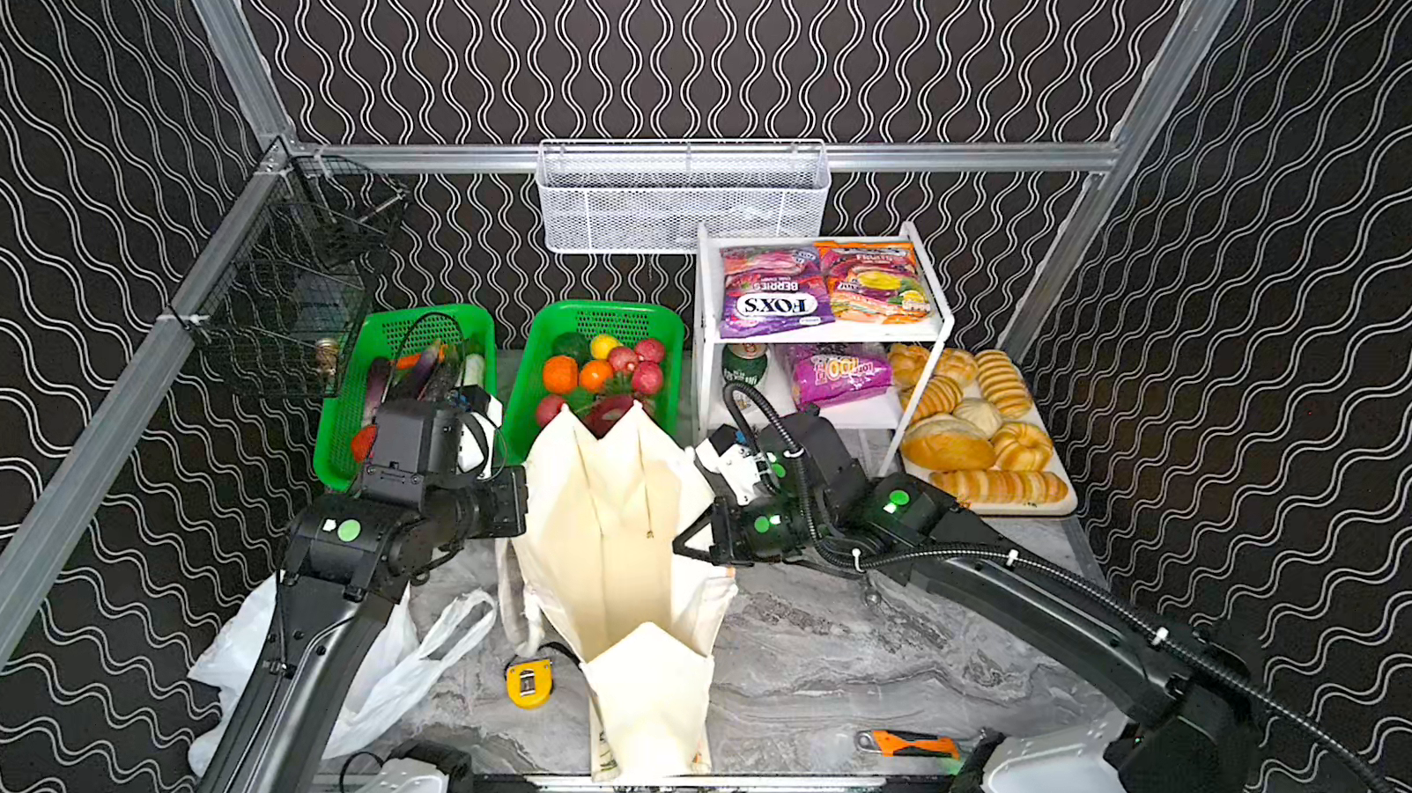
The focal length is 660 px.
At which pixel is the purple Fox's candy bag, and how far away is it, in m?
(761, 289), 0.794 m
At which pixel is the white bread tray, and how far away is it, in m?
(1062, 509), 1.013 m
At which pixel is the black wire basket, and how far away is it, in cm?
(283, 305), 95.3 cm
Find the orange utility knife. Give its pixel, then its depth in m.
(890, 743), 0.804 m
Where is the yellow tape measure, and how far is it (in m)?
(530, 683), 0.839 m
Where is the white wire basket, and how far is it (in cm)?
(621, 195), 103.7 cm
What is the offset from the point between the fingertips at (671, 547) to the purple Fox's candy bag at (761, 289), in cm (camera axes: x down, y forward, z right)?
-29.8, 7.5, 11.0
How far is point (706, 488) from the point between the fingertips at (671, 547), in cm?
7.5
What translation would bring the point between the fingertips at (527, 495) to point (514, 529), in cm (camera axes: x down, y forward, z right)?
2.0, -10.7, 1.0
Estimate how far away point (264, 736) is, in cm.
39.8
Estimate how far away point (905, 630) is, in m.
0.90
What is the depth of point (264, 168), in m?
0.91
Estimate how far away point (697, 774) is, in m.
0.77
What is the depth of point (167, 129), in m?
0.73
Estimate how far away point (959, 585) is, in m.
0.50
